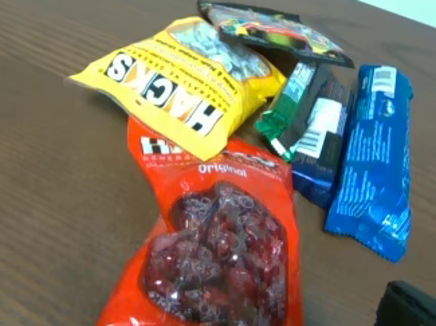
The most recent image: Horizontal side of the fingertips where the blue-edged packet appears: right
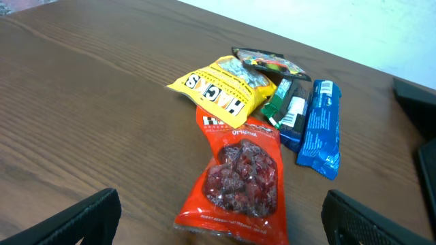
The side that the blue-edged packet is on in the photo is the right.
